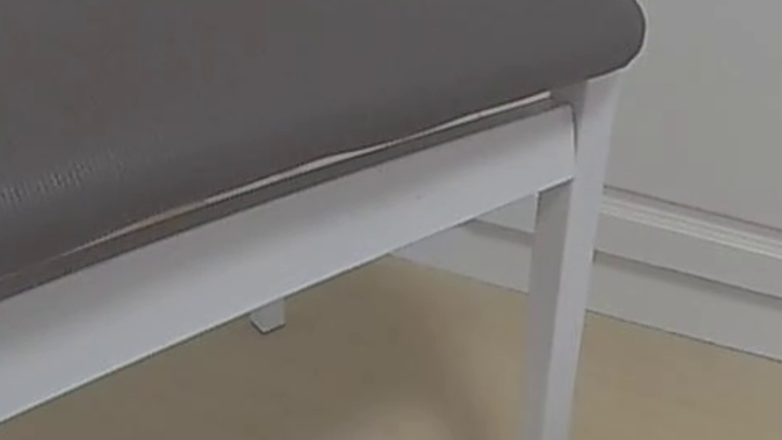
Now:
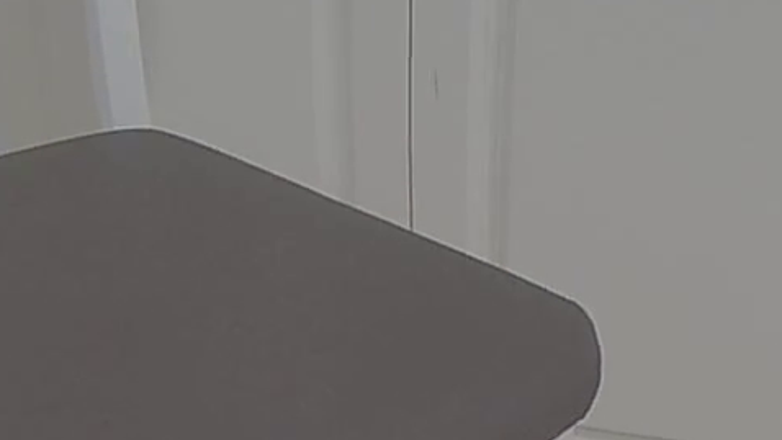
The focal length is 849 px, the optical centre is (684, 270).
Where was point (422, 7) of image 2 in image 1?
out of view
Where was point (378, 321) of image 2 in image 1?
out of view
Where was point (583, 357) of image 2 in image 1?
[628, 21]
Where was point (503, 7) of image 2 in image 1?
out of view
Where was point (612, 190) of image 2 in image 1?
out of view
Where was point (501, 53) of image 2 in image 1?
out of view
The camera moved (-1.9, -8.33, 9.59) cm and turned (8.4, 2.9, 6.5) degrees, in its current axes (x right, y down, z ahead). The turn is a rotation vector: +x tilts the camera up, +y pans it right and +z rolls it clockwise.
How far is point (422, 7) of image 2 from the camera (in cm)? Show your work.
Same point in image 1: out of view, so can't triangulate
Estimated depth: about 56.0 cm
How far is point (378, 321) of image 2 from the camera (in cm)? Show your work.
Same point in image 1: out of view, so can't triangulate
Estimated depth: about 28.7 cm
